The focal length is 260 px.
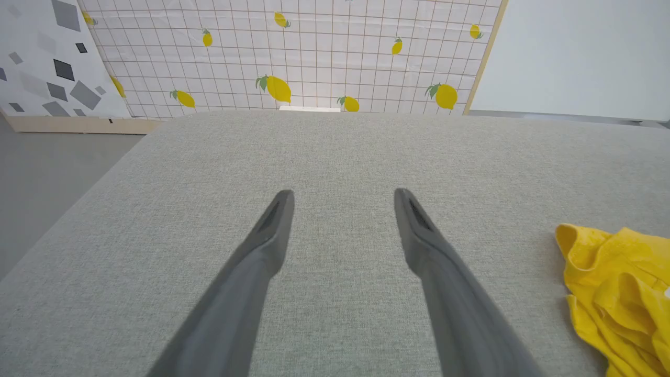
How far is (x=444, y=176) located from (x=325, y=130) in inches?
6.68

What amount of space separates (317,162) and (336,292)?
154 millimetres

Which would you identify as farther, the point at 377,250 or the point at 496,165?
the point at 496,165

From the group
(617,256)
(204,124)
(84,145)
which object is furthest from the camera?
(84,145)

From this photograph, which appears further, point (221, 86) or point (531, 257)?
point (221, 86)

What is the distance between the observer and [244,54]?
0.806 meters

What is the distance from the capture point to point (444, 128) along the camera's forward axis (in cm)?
37.7

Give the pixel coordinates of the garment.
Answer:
(617, 294)

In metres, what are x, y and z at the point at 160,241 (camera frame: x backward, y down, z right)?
(-0.215, 0.053, -0.149)

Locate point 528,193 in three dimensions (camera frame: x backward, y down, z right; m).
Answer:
(-0.256, 0.015, 0.199)

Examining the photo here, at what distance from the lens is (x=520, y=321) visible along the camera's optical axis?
16.6 cm

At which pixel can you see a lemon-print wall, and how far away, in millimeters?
(293, 58), 816 millimeters

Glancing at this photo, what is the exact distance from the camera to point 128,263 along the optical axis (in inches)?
7.82

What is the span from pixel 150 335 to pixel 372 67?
0.857 metres

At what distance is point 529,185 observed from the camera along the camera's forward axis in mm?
267

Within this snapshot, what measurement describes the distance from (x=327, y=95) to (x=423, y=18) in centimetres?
37.2

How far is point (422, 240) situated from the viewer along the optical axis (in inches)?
3.12

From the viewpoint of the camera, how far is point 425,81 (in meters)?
0.864

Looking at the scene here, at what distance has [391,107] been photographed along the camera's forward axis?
915 mm
